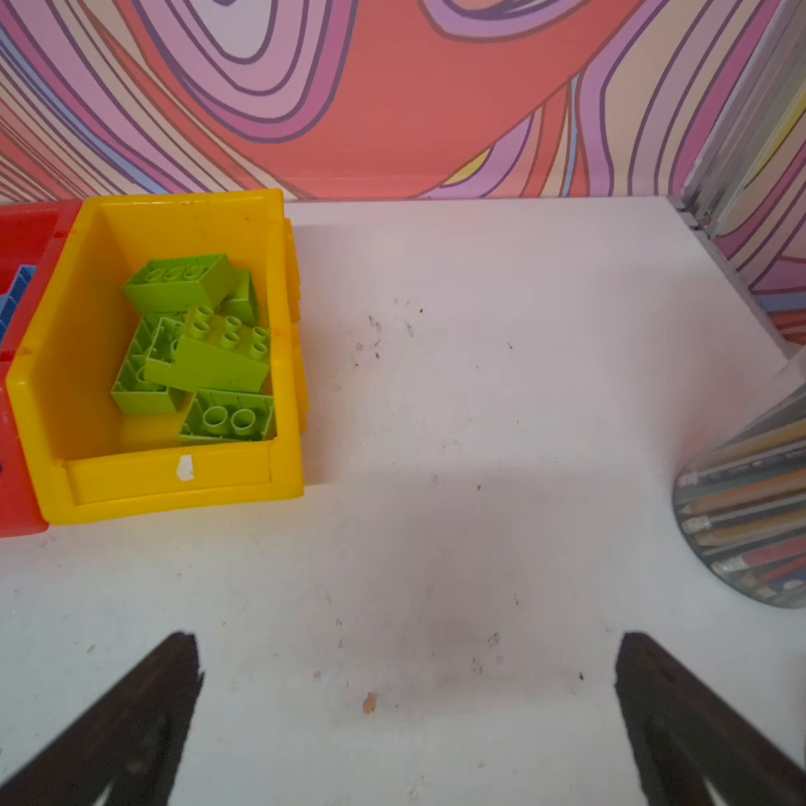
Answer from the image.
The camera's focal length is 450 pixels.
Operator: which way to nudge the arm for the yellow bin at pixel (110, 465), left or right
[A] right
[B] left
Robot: [B]
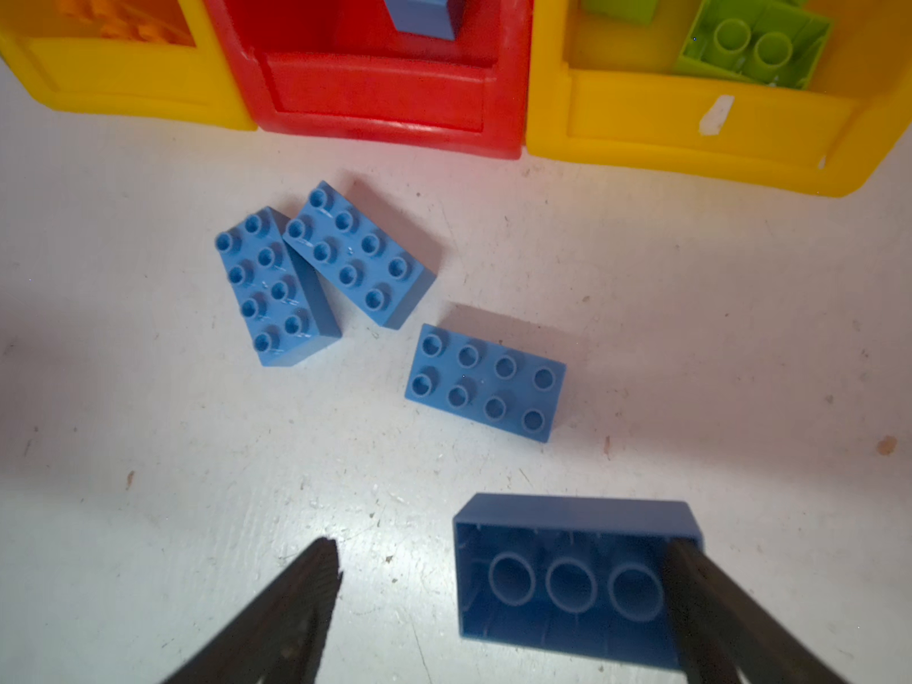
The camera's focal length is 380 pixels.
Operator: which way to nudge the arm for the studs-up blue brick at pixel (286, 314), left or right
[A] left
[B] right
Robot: [A]
